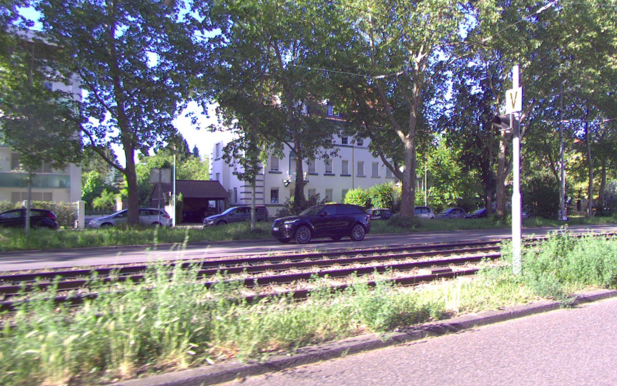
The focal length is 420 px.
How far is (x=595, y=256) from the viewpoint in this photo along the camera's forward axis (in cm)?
728

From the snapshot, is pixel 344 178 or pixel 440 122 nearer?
pixel 440 122

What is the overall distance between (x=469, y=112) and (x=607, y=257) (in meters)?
36.0

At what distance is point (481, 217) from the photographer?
108ft

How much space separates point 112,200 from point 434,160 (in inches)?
1839

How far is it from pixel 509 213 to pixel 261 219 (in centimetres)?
1900

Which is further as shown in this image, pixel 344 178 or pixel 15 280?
pixel 344 178

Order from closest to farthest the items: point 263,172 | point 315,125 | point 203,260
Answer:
1. point 203,260
2. point 315,125
3. point 263,172

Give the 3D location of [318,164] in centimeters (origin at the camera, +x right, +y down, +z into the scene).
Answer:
(115, -306, 4718)

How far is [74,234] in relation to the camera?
700 inches

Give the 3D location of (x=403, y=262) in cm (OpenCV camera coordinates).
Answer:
(231, 161, 1014)

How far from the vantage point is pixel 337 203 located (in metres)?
48.5

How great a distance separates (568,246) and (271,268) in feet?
20.6

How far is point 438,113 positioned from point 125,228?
2895 centimetres

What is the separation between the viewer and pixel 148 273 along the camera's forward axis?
871cm

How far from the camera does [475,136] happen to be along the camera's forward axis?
1573 inches

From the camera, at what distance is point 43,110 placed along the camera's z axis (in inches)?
659

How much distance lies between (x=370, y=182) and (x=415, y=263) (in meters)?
41.0

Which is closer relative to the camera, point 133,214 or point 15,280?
point 15,280

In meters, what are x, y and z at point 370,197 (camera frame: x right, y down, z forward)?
(6.89, 0.47, 46.45)

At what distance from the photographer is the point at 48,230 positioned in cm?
1963

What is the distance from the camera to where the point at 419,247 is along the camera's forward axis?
14.8 m

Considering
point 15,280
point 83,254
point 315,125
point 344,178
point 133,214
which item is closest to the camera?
point 15,280
